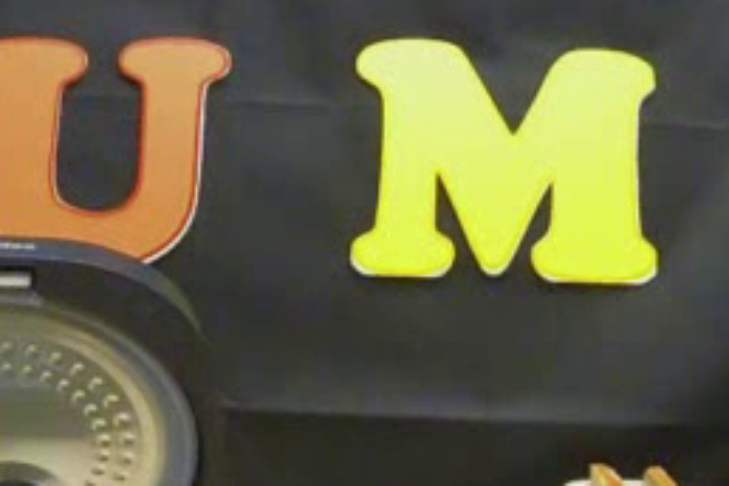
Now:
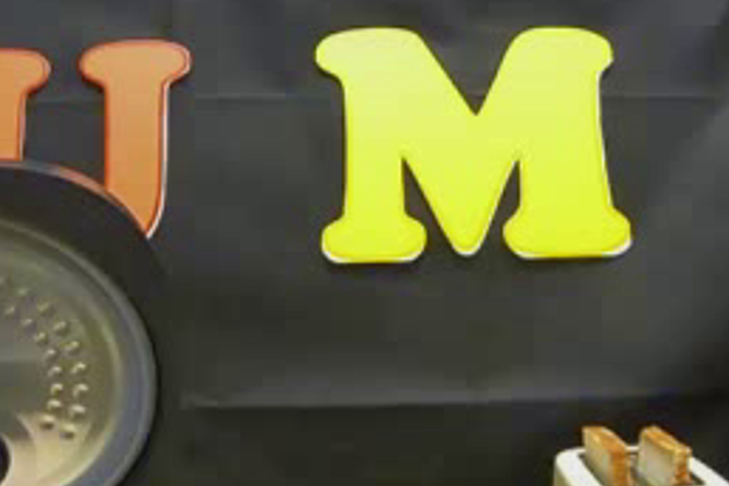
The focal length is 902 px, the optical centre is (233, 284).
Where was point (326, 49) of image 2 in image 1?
[368, 57]
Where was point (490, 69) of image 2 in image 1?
[531, 88]
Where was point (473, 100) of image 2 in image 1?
[511, 118]
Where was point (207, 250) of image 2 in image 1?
[237, 251]
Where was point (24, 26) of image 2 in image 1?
[63, 15]
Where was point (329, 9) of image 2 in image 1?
[373, 16]
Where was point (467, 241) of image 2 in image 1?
[495, 261]
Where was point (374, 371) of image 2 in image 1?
[393, 382]
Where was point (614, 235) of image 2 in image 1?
[640, 264]
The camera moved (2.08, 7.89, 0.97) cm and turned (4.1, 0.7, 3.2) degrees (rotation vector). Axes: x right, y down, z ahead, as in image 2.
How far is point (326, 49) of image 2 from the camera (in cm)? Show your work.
Match in image 1: (368, 57)
Lens distortion: too large to triangulate
Depth by eye ≈ 100.4 cm
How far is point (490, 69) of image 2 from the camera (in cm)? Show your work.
Match in image 1: (531, 88)
Lens distortion: too large to triangulate
Depth by eye ≈ 98.2 cm
